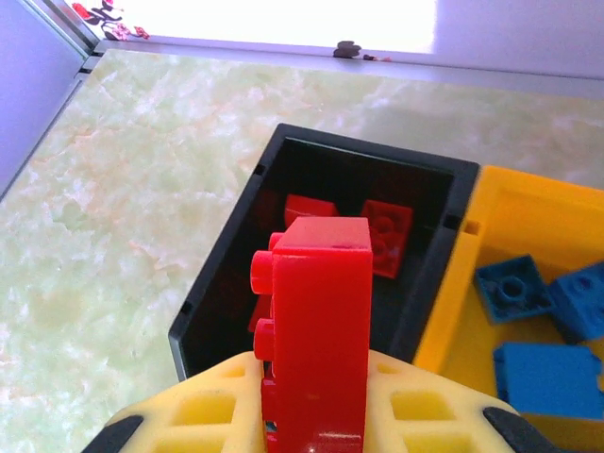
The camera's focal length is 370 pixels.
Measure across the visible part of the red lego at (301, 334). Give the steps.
True size ≈ 2.4 cm
Edge pixels: (254, 334), (369, 334)
Size in the image = 369 - 254 = 115 px
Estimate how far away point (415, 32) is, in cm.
30.6
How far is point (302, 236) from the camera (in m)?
0.079
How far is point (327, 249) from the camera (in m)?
0.069
